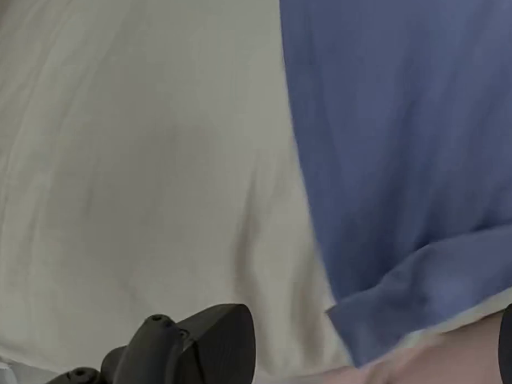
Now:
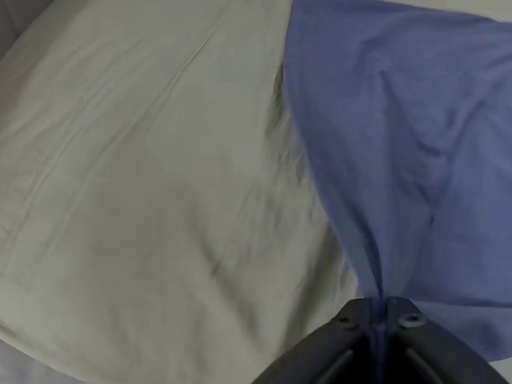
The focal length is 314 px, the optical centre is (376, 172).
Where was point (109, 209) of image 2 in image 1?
[96, 158]
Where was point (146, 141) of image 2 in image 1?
[126, 59]
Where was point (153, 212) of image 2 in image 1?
[154, 142]
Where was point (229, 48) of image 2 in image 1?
out of view
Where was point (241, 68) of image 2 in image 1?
out of view
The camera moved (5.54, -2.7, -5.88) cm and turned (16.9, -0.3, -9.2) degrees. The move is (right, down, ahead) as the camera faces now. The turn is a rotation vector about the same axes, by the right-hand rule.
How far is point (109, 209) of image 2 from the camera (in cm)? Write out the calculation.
Same point in image 1: (96, 158)
Lens distortion: too large to triangulate
Estimated depth ≈ 21.7 cm
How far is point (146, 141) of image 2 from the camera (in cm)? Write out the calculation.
Same point in image 1: (126, 59)
Lens distortion: too large to triangulate
Estimated depth ≈ 25.7 cm
